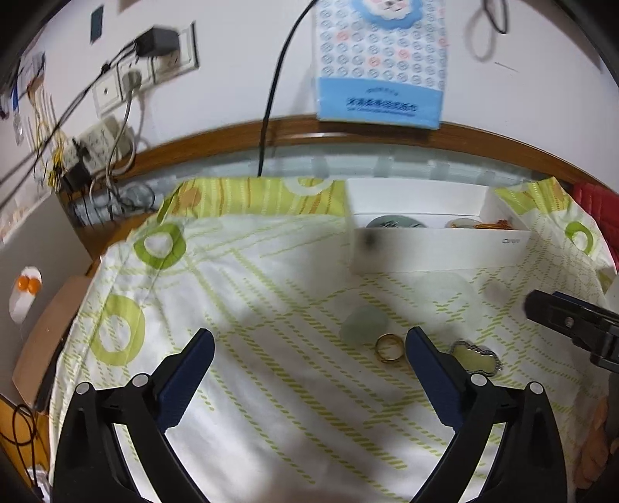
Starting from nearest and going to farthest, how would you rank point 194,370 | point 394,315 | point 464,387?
point 464,387, point 194,370, point 394,315

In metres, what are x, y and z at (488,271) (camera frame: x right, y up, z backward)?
(0.169, -0.008, -0.181)

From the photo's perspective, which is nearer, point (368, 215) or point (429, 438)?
point (429, 438)

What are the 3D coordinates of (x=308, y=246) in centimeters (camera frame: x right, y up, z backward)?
(-0.1, 1.6, -22.3)

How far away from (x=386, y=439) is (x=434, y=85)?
1.036 feet

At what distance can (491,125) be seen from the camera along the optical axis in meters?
0.247

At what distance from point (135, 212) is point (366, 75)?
0.440 m

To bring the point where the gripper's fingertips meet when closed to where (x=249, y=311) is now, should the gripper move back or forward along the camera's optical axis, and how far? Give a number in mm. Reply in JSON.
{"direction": "forward", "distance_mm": 43}

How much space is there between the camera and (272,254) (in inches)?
8.55

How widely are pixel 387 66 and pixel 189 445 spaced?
0.360m

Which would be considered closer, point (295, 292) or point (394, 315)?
point (394, 315)

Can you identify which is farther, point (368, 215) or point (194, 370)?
point (368, 215)

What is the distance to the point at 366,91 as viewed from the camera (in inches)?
7.82

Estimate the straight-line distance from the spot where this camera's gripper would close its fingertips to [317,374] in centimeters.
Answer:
3.5

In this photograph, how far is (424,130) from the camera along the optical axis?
25.0 centimetres

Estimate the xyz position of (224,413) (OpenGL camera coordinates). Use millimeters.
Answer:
(-52, -92, -118)

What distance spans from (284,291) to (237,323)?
1.75 inches

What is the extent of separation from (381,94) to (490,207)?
18.2 centimetres

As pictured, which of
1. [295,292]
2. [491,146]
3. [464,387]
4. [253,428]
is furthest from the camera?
[491,146]

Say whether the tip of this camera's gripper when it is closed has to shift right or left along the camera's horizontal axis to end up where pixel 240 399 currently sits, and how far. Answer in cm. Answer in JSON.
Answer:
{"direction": "left", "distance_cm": 4.3}

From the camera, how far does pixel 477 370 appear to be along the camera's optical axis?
0.118 meters

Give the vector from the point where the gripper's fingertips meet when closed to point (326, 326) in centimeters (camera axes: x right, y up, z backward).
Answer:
(1.1, -0.9, -3.2)

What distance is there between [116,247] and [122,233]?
0.196 metres

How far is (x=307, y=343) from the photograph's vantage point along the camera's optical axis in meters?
0.153

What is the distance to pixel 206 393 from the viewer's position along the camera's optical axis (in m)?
0.127

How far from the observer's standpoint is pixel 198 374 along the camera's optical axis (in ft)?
0.279

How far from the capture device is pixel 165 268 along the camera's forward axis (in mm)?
211
